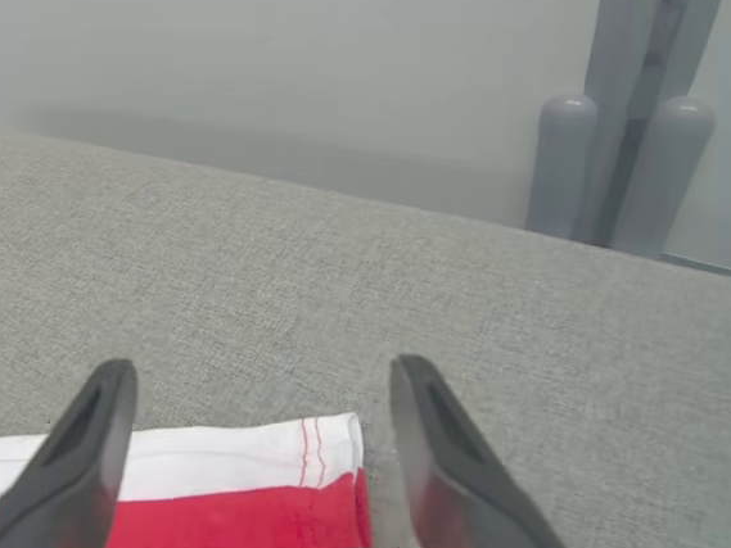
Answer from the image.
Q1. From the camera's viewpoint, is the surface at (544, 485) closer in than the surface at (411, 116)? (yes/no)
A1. yes

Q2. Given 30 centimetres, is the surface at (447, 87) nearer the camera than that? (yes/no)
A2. no

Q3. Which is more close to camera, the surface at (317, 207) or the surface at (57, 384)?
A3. the surface at (57, 384)

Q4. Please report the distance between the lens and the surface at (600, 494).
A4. approximately 23.2 centimetres

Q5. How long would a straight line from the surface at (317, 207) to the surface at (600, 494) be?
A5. approximately 17.8 centimetres

